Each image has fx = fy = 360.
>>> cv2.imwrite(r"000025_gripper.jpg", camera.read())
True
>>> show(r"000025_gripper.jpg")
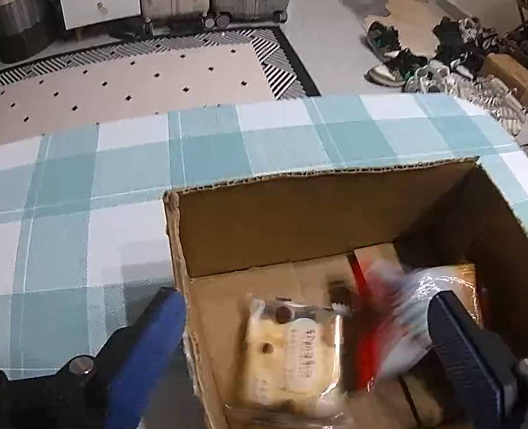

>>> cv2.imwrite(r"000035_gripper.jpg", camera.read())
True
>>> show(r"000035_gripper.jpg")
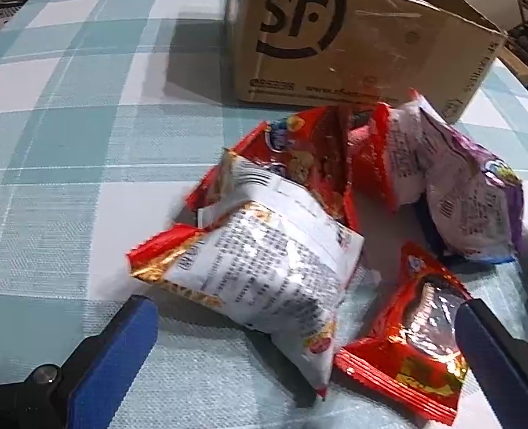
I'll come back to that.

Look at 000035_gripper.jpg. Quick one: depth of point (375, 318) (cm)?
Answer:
17.2 cm
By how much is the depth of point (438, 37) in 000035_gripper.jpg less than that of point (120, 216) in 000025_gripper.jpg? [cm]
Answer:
8.1 cm
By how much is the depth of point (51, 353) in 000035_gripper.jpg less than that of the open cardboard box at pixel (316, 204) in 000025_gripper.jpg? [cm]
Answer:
7.5 cm
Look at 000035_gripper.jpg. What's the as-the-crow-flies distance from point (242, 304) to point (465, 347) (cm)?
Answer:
7.8 cm
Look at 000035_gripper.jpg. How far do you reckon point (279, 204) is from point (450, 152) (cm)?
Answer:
9.3 cm
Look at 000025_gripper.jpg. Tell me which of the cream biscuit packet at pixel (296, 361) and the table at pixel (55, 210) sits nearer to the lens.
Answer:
the cream biscuit packet
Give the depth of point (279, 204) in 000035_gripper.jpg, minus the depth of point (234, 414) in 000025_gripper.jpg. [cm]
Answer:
-6.7 cm
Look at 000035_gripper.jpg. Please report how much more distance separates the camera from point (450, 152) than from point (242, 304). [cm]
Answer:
3.0 cm
